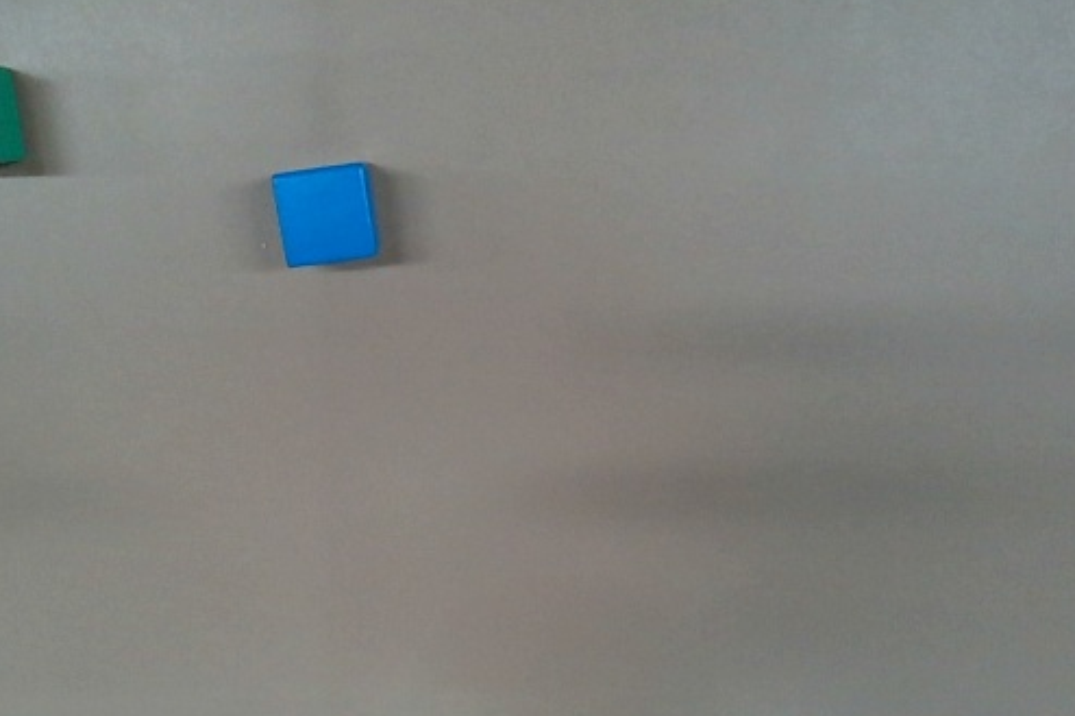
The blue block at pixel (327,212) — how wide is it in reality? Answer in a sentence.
That'd be about 5 cm.
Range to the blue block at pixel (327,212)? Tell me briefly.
Around 45 cm.
